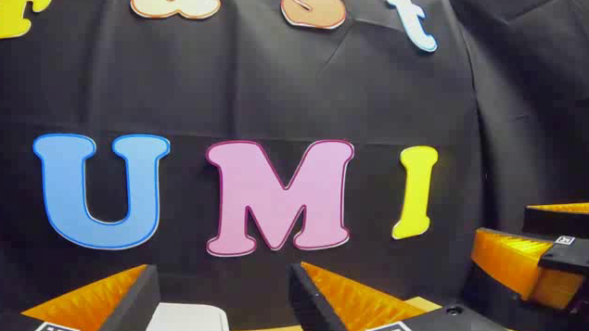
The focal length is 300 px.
Input: Estimate depth: the point at <260, 197>. Answer in centimeters. Just the number.
Output: 67.2
Input: Estimate depth: the point at <467, 41>. Answer in centimeters. Just the number.
Output: 88.1
Input: Estimate depth: the point at <348, 61>. Answer in centimeters. Just the number.
Output: 71.7
Input: Estimate depth: the point at <411, 137>. Answer in centimeters. Just the number.
Output: 78.9
